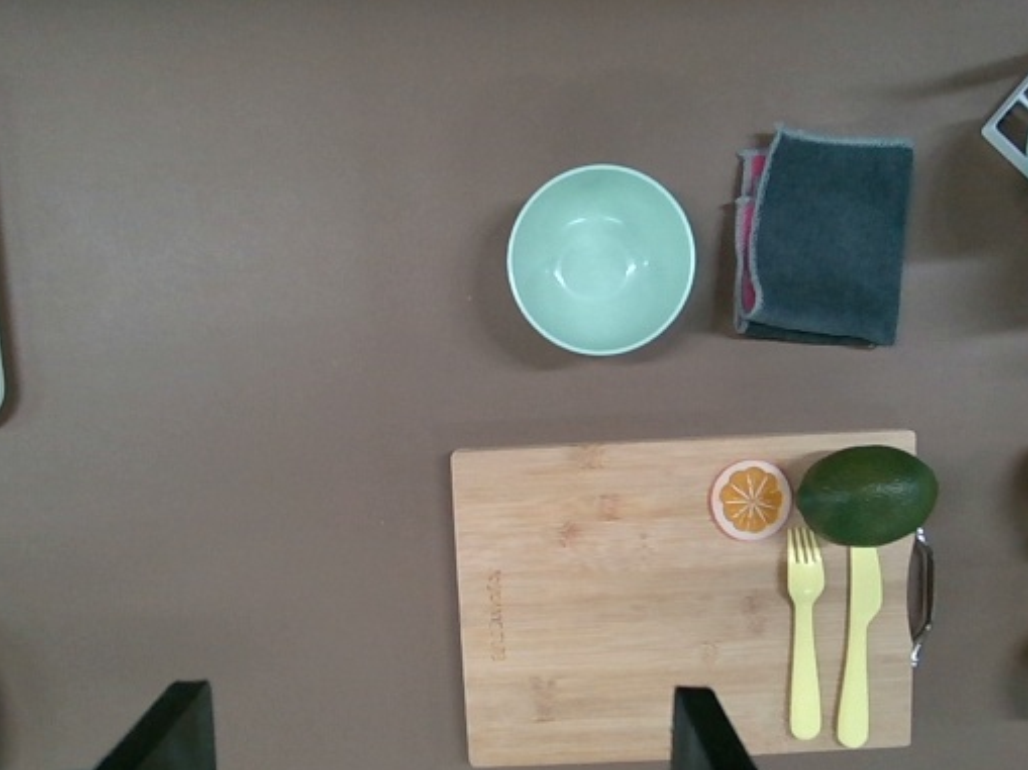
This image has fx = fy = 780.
Prompt: Camera-to-blue bowl at 602,241 range (centimetres)? Answer in a sentence.
Response: From the lens, the blue bowl at 602,241 is about 54 centimeters away.

Prompt: Camera-to-cutting board at 606,595 range (centimetres)? Answer in a sentence.
Response: From the lens, the cutting board at 606,595 is about 56 centimeters away.

Prompt: Verify: width of the blue bowl at 602,241 > 20 centimeters?
Response: no

Prompt: Distance, the cutting board at 606,595 to the blue bowl at 602,241 (centimetres)? Answer in a sentence.
Response: A string stretched from the cutting board at 606,595 to the blue bowl at 602,241 would measure 25 centimeters.

